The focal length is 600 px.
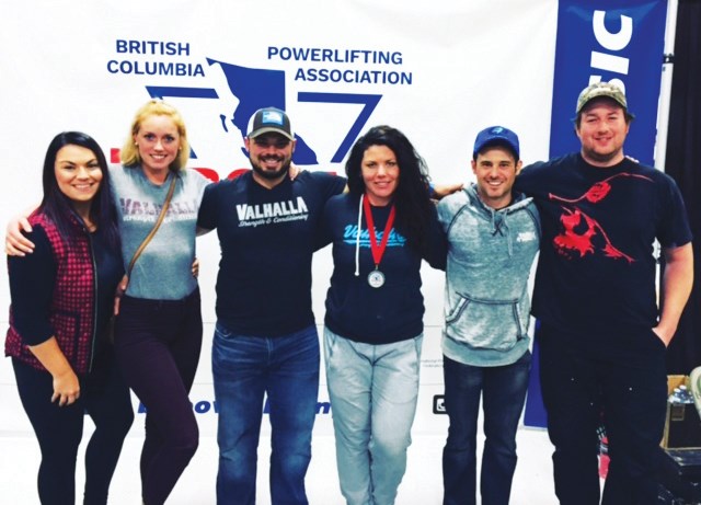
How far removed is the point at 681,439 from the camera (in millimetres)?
2457

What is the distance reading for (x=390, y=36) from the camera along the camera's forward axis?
2.81 m

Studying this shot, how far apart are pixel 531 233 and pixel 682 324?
146 cm

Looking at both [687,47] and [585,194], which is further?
[687,47]

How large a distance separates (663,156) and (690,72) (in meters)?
0.41

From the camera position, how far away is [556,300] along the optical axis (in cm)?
197

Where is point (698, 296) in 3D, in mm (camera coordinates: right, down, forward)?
(1701, 214, 2914)

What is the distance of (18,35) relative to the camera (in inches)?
105

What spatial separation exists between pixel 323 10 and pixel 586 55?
1263mm

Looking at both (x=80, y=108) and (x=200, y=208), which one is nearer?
(x=200, y=208)

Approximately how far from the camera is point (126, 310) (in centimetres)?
188

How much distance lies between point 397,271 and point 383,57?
1347 mm

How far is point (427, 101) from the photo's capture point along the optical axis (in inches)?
113

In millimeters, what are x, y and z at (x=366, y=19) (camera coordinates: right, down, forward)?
(74, -1091, 2785)

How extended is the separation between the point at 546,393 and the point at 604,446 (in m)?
1.08

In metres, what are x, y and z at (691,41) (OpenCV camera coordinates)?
(1.60, -0.99, 2.80)

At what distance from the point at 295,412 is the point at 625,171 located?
1336 millimetres

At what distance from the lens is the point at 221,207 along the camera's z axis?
6.41ft

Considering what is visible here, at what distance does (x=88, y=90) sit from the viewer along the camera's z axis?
9.01 feet

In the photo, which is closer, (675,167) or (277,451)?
(277,451)

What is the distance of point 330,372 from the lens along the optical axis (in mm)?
2002
